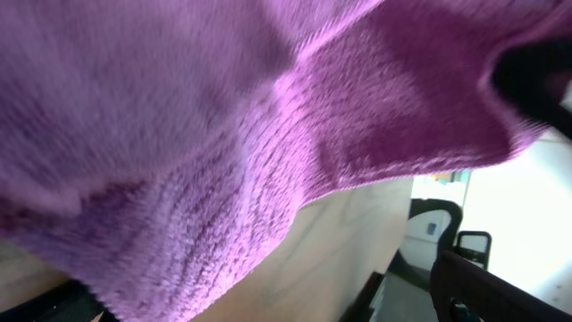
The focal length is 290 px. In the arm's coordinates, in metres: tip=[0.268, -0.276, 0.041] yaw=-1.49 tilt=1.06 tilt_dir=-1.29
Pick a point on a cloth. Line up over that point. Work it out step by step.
Cloth: pixel (147, 168)
Spot straight below the gripper: (209, 236)
Offset right in the image ≈ -0.019 m
Offset up in the image ≈ 0.032 m
Image right, in the arm's axes = (cos(yaw), sin(yaw)) = (cos(-1.49), sin(-1.49)) = (0.081, -0.997)
Image up, in the arm's axes = (-sin(yaw), cos(yaw)) = (0.997, 0.081)
Move = offset right × image right + offset up × image up = -0.019 × (0.081, -0.997) + 0.032 × (0.997, 0.081) = (0.030, 0.022) m
New position = tip + move = (0.268, -0.276) + (0.030, 0.022) = (0.298, -0.254) m
Distance to move = √(0.030² + 0.022²) = 0.037 m
Lined up to begin with (within 0.02 m)? 0.037 ≥ 0.02, so no
